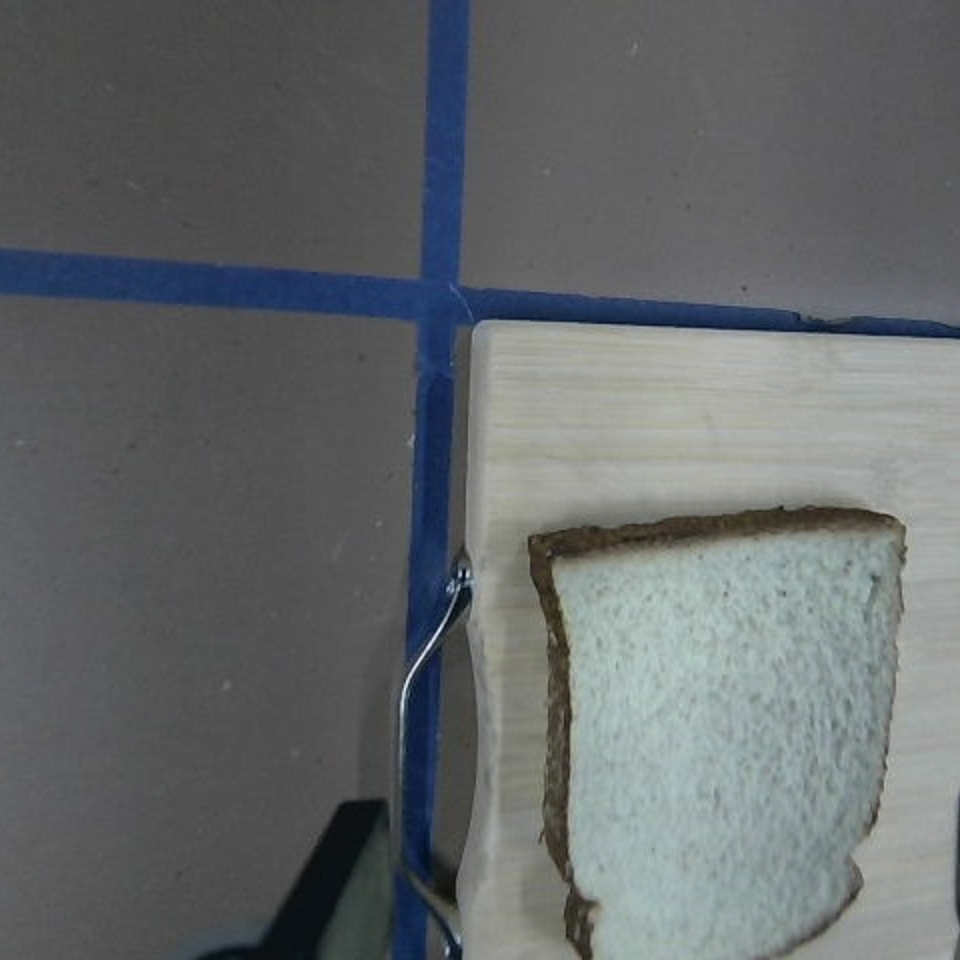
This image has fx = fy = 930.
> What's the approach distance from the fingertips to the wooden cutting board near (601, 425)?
0.090 meters
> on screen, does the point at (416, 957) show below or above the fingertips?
below
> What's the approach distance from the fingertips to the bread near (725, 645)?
0.093 meters
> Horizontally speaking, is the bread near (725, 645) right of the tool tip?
yes
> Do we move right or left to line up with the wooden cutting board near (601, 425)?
left
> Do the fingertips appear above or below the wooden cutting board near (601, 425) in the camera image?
below
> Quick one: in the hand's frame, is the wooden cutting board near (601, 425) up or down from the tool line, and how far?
0.063 meters up
